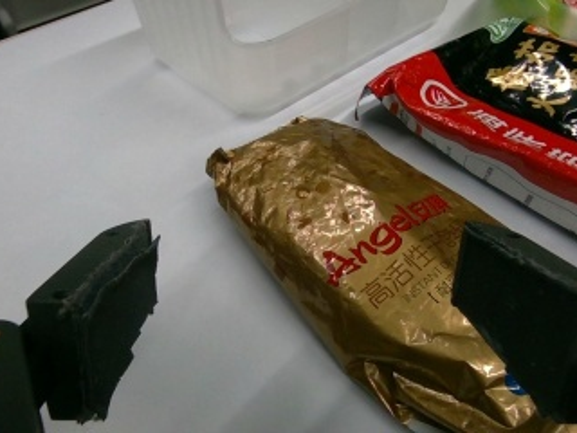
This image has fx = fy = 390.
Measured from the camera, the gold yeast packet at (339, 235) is 15.2 centimeters away.
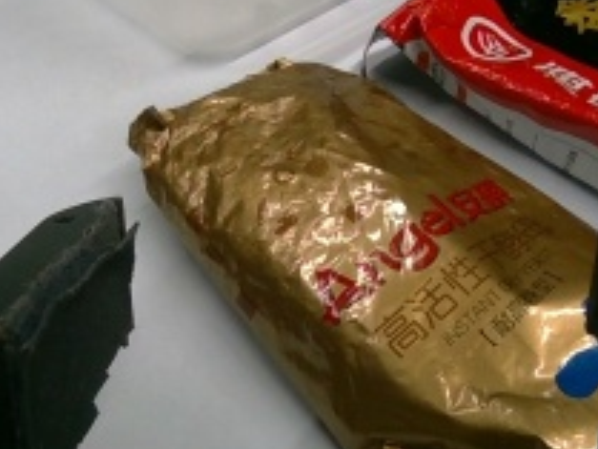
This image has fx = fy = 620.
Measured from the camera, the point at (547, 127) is 19.2 centimeters away.
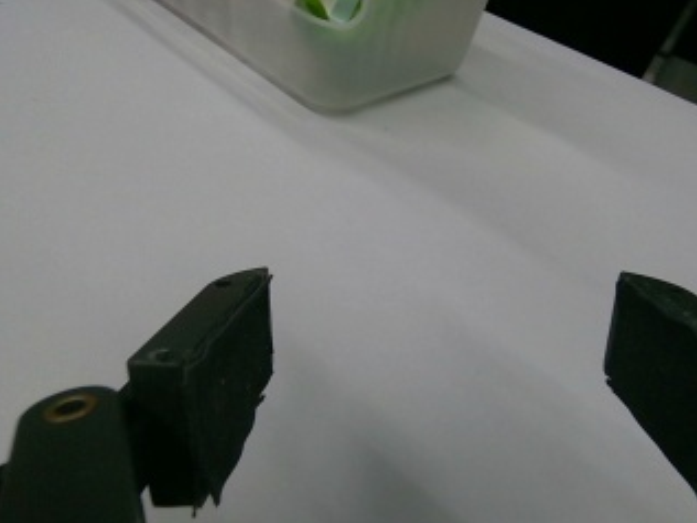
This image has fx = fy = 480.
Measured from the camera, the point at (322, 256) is 19.0 centimeters away.
